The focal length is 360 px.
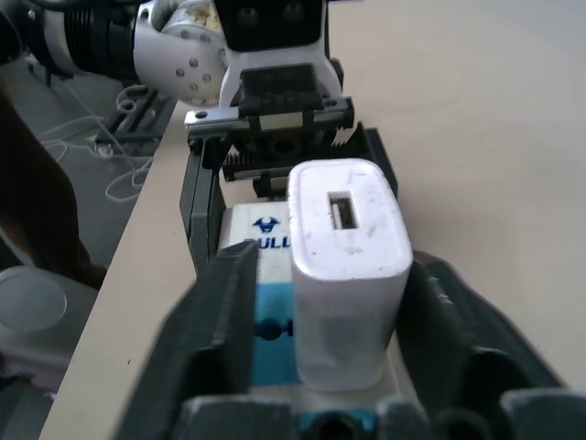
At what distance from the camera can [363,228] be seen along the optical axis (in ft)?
0.265

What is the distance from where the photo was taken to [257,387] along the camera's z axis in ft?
0.310

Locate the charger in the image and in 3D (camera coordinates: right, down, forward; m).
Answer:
(348,274), at (0.012, 0.011, 0.073)

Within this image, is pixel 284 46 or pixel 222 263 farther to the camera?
pixel 284 46

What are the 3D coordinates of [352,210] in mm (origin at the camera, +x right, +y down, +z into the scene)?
(15, -2, 86)

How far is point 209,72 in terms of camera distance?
0.236m

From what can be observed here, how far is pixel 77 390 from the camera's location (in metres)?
0.139

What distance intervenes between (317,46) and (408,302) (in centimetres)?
12.9

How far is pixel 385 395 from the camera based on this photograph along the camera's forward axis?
0.092 m

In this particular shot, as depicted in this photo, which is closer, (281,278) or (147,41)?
(281,278)

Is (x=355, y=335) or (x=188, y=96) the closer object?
(x=355, y=335)

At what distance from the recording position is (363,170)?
106 mm

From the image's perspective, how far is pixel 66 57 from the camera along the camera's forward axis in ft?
0.778

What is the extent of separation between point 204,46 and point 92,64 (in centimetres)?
8.1

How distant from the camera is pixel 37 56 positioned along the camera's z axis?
241 mm

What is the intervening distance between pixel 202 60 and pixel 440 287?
212mm

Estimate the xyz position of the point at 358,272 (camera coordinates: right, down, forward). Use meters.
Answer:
(0.014, 0.011, 0.073)

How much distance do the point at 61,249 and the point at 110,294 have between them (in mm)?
909
